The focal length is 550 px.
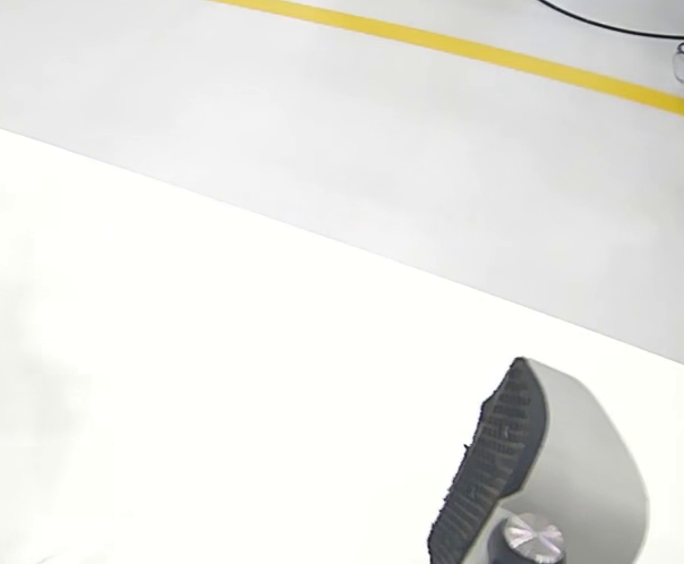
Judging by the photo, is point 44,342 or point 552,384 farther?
point 44,342

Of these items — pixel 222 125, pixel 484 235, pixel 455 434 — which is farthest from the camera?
pixel 222 125

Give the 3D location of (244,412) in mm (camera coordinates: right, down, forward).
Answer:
(-62, 80, 327)

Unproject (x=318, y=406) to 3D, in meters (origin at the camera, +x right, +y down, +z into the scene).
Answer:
(-0.016, 0.076, 0.337)

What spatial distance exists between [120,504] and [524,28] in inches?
82.01

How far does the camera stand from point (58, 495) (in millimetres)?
278

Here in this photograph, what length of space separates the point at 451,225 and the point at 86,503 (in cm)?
117.5

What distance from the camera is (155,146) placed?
1.440 m

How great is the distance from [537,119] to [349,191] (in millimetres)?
628

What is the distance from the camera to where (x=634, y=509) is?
0.087m

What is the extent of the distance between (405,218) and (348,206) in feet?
0.455

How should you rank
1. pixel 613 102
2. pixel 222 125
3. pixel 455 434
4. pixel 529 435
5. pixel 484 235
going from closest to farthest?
pixel 529 435 < pixel 455 434 < pixel 484 235 < pixel 222 125 < pixel 613 102

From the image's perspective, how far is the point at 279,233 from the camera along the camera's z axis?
1.388 ft

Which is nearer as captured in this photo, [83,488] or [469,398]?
[83,488]

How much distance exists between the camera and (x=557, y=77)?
1.818 meters

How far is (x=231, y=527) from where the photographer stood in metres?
0.283

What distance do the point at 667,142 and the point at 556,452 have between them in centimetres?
183.1

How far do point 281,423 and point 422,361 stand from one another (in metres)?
0.104

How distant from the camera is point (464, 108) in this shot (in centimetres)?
166.5

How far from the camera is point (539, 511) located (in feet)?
0.282

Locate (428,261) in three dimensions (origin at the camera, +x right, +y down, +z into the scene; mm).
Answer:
(182, -47, 1277)

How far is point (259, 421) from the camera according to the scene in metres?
0.325

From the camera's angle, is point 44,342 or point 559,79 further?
point 559,79
